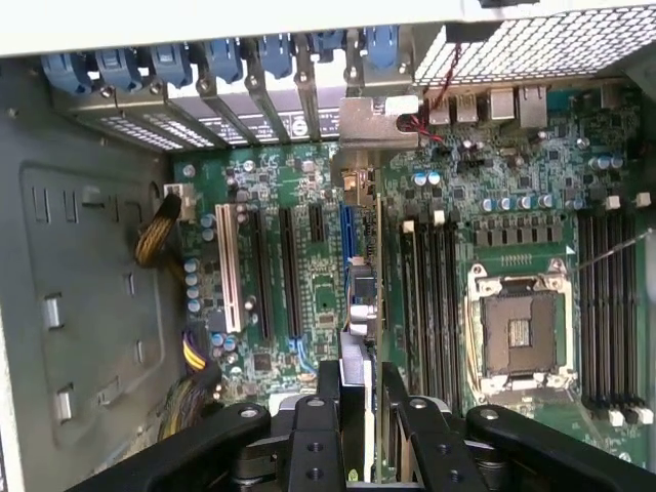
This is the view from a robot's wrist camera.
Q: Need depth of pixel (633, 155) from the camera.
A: 27.3 cm.
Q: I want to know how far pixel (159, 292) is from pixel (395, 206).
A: 16.5 cm.
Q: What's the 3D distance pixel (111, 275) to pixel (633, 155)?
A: 33.6 cm.
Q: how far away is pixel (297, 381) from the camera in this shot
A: 28.6 cm.
